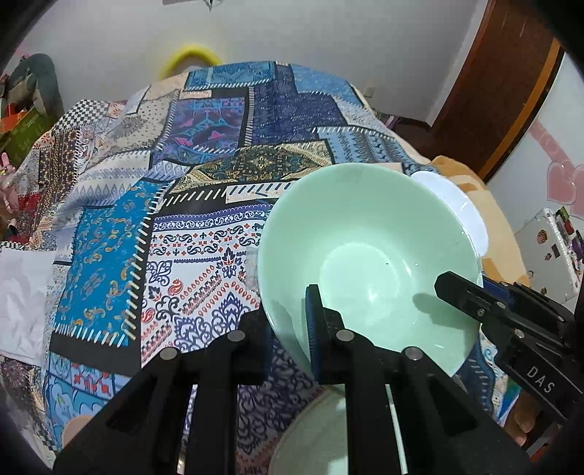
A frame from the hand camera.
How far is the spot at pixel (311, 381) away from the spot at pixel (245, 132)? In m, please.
approx. 0.44 metres
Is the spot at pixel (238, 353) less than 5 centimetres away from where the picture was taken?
no
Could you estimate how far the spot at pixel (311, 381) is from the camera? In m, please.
approx. 0.15 metres
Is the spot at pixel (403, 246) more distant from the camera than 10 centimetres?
yes
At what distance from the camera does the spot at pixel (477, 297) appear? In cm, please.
approx. 9 centimetres
